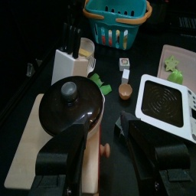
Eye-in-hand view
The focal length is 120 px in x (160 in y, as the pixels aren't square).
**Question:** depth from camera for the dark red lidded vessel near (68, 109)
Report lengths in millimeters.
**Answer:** 199 mm, roughly.

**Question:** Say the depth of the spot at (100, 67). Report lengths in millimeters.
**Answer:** 488 mm or so.

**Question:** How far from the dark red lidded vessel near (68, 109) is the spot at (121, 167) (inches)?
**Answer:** It's about 7.6 in.

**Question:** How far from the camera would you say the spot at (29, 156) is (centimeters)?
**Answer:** It's roughly 20.5 cm from the lens.

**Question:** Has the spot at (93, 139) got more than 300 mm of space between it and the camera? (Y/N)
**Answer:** N

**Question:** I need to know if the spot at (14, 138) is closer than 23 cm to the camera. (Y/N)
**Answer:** N

